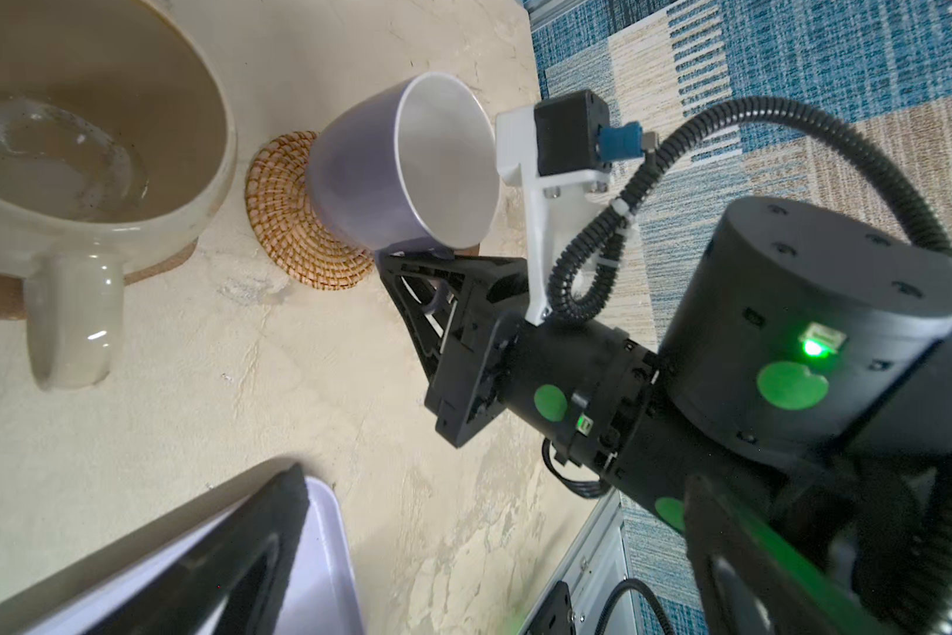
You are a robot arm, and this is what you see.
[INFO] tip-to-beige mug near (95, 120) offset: 190 millimeters left, 63 millimeters up and 142 millimeters forward
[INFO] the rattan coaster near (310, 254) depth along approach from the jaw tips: 187 millimeters
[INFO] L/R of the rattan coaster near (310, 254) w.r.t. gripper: left
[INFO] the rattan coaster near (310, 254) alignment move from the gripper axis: 122 millimeters left and 25 millimeters down
